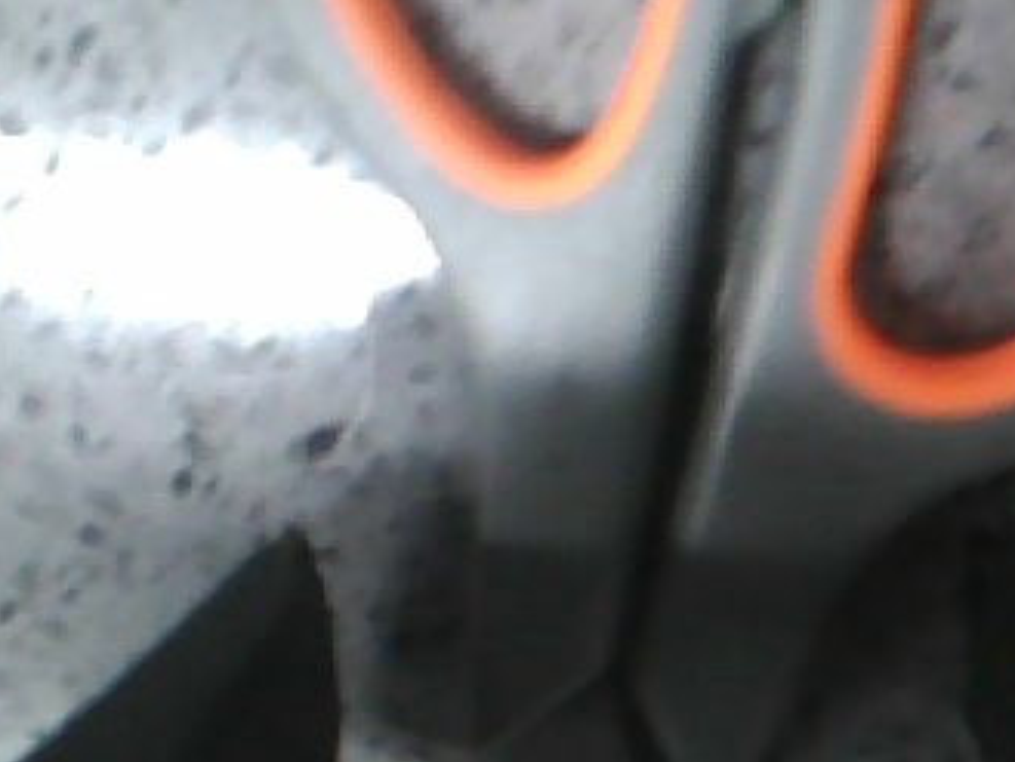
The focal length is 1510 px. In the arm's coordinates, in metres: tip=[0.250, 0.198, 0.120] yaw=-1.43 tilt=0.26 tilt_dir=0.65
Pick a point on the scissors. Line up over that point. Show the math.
Scissors: at (692, 485)
Where the gripper would land: (688, 617)
Gap right in the picture ≈ 0.001 m
Gap up in the picture ≈ 0.011 m
Picture right, in the arm's axes = (cos(yaw), sin(yaw)) = (cos(-1.43), sin(-1.43)) = (0.140, -0.990)
Picture up, in the arm's axes = (-sin(yaw), cos(yaw)) = (0.990, 0.140)
Move = gap right × picture right + gap up × picture up = 0.001 × (0.140, -0.990) + 0.011 × (0.990, 0.140) = (0.011, 0.001) m
Goal = tip + move = (0.250, 0.198) + (0.011, 0.001) = (0.261, 0.199) m
Length of the move = √(0.011² + 0.001²) = 0.011 m
Lined up to begin with (within 0.02 m)? 0.011 < 0.02, so yes
